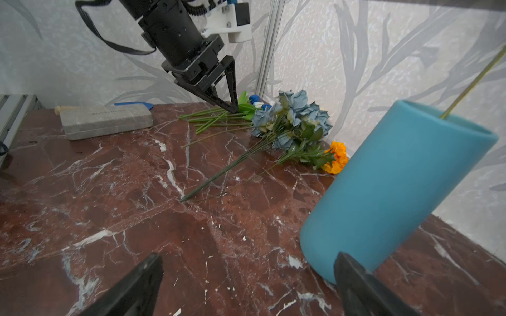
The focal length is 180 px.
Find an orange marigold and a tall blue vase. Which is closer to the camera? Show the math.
Orange marigold: at (338, 148), depth ≈ 42.8 cm
Tall blue vase: at (419, 153), depth ≈ 14.4 cm
Comparison: 14.4 < 42.8
Closer to the camera: tall blue vase
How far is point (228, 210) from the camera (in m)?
0.304
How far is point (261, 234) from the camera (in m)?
0.282
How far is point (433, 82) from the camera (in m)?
0.399
